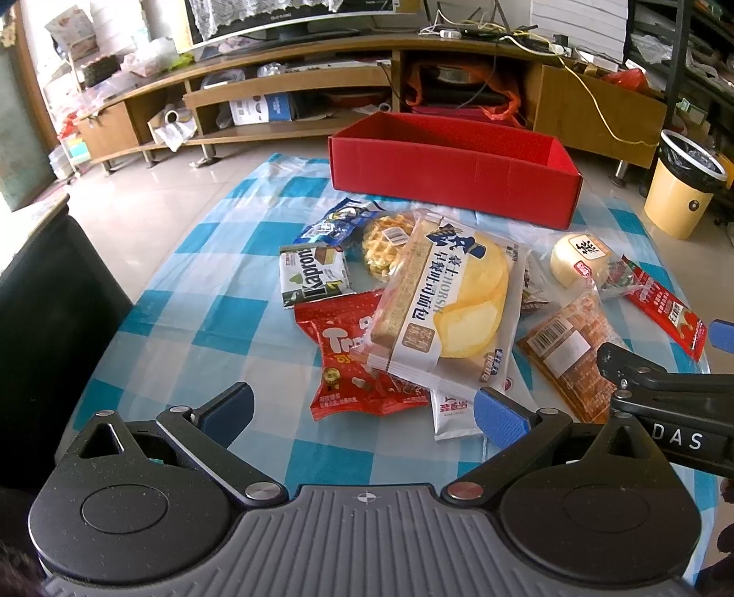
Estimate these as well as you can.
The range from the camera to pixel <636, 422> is 7 centimeters.
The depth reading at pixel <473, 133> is 43 centimeters.
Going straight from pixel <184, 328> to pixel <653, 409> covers 33 centimeters.
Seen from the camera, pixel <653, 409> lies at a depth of 9 centimeters.
